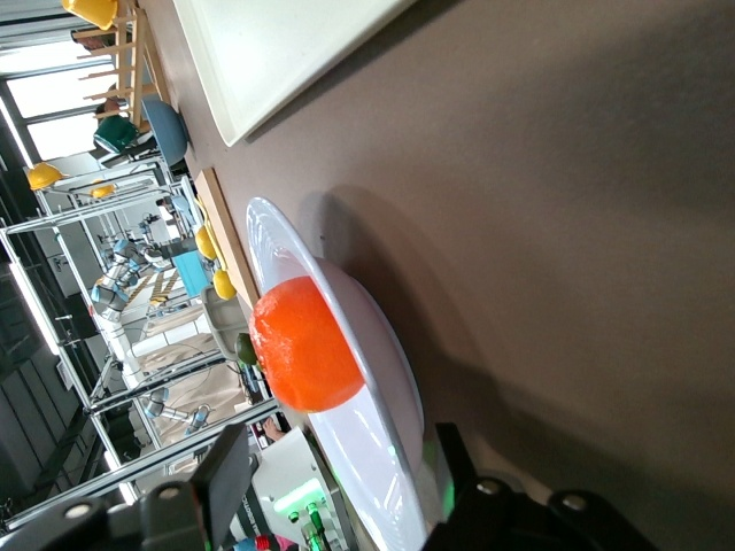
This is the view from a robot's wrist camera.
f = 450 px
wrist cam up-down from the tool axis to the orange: 2.3 centimeters up
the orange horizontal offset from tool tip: 2.1 centimeters to the left
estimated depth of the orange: 20.7 centimeters
